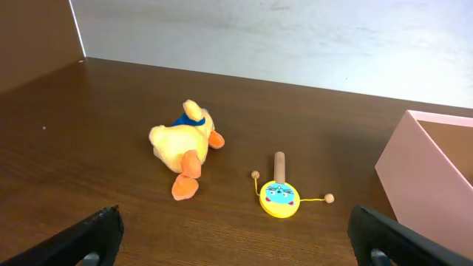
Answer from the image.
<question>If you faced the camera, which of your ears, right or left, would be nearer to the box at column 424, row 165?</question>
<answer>left</answer>
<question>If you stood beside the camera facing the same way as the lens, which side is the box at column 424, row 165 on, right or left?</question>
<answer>right</answer>
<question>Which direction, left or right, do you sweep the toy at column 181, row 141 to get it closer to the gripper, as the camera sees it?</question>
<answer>right</answer>
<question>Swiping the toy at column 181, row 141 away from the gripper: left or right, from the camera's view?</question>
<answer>left</answer>
